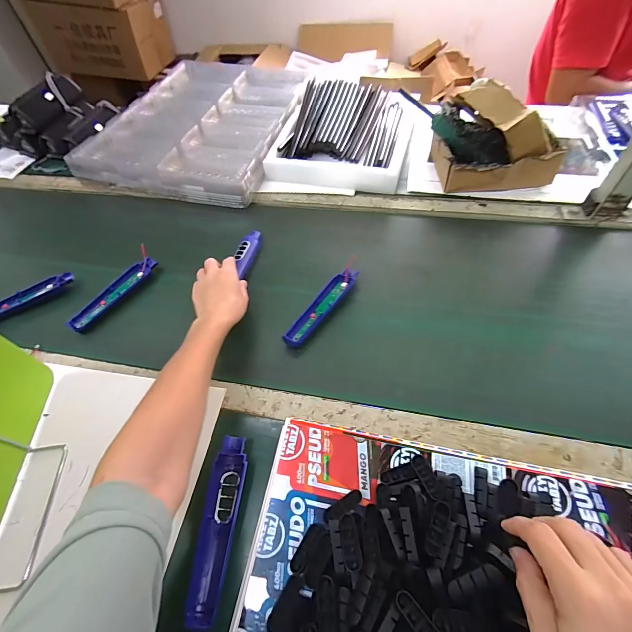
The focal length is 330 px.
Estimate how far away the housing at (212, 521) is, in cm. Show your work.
Edge pixels: (236, 437), (196, 631)
True span ≈ 21.6 cm
Span in pixels = sqrt((236 - 196)^2 + (631 - 437)^2) = 198 px
Depth = focal length * true span / span in pixels = 330 * 21.6 / 198 = 36.0 cm
